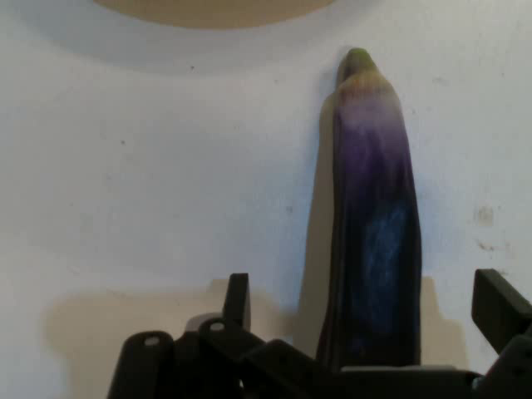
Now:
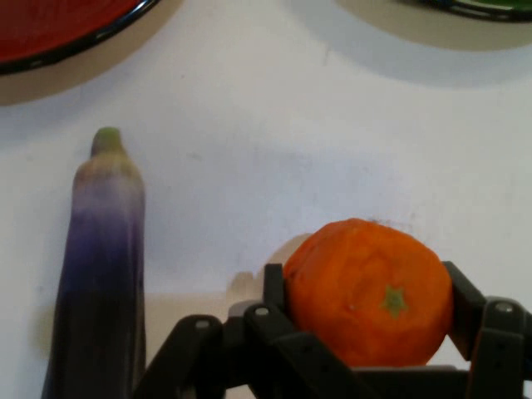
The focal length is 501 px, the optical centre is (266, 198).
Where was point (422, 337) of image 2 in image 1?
out of view
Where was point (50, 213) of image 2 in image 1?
[299, 134]
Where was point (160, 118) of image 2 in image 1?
[407, 41]
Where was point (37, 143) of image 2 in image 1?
[286, 63]
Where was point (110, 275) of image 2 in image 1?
[394, 189]
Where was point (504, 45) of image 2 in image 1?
out of view
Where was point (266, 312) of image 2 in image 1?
on the gripper
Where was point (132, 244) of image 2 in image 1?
[408, 162]
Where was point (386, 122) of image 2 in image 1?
out of view
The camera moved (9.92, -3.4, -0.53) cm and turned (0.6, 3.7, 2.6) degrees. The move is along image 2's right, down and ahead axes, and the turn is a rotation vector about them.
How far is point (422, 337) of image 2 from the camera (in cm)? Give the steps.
Match in image 1: out of view, so can't triangulate
Estimated depth: about 14.9 cm
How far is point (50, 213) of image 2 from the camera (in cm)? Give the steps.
Match in image 1: (299, 134)
Lens distortion: small
Without the rotation = (299, 134) rotated by (-0.6, -3.7, -2.6) degrees = (264, 139)
Disparity in x = 264 - 50 = 214 px
Pixels from centre = 264 - 266 = -2 px
Depth = (focal length * move right - pixels from centre * move ahead) / disparity = (501 * 9.92 - (-2) * (-0.53)) / 214 = (4969.92 - 1.06) / 214 = 4968.86 / 214 = 23.2 cm
